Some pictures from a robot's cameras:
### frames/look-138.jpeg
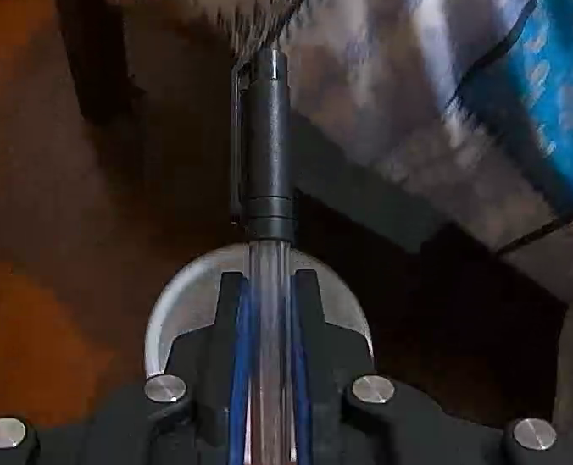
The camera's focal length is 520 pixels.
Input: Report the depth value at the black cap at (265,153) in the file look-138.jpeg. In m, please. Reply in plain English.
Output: Close to 0.124m.
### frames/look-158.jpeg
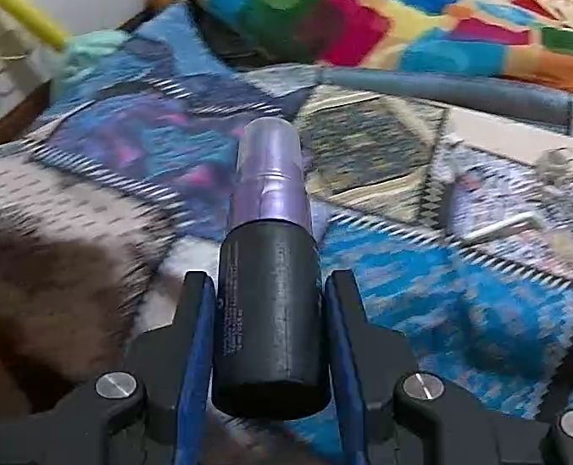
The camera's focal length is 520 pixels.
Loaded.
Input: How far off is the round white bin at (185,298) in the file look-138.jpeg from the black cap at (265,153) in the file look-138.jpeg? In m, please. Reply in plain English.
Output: About 0.330m, straight-line.
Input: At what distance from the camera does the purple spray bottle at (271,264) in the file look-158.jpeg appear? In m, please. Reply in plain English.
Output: I'd estimate 0.116m.
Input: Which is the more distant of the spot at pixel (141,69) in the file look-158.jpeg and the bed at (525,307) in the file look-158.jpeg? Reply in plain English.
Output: The spot at pixel (141,69) in the file look-158.jpeg.
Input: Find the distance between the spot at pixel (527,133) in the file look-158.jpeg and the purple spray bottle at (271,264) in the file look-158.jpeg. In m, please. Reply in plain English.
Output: Approximately 0.621m.
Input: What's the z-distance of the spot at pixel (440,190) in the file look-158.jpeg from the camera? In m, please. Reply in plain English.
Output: Somewhere near 0.536m.
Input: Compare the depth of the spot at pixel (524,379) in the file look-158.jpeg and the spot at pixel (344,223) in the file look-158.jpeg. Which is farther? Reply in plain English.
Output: The spot at pixel (344,223) in the file look-158.jpeg is the more distant one.
